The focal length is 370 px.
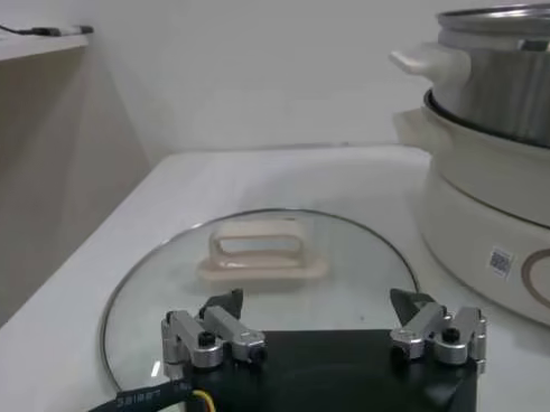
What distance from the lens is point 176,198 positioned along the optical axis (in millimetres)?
541

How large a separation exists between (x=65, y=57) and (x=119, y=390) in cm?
57.8

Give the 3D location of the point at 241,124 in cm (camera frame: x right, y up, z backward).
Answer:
(-5.9, 14.5, -66.4)

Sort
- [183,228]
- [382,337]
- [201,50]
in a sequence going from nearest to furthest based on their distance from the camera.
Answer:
[382,337] < [183,228] < [201,50]

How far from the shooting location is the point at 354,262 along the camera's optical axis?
0.371 metres

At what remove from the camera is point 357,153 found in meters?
0.624

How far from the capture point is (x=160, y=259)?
40.9 centimetres

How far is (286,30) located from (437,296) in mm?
459

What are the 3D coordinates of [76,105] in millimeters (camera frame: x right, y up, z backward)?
(-351, 177, -673)

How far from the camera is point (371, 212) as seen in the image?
456mm

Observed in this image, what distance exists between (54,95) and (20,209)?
27.5 cm

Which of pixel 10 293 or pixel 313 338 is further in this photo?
pixel 10 293

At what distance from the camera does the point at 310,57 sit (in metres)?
0.596

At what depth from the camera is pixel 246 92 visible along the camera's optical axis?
25.01 inches

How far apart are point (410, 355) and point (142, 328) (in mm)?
251

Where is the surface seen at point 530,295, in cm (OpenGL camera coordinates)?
(19.5, -6.8, -26.6)

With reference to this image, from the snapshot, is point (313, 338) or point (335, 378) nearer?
point (335, 378)

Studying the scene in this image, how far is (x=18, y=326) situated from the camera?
34.4 centimetres

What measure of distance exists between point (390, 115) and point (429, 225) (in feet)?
1.051

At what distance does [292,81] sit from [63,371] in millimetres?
506

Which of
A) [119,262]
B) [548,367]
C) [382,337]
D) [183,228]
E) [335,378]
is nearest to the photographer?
[335,378]

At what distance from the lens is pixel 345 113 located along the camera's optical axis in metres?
0.634

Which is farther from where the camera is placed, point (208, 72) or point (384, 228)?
point (208, 72)
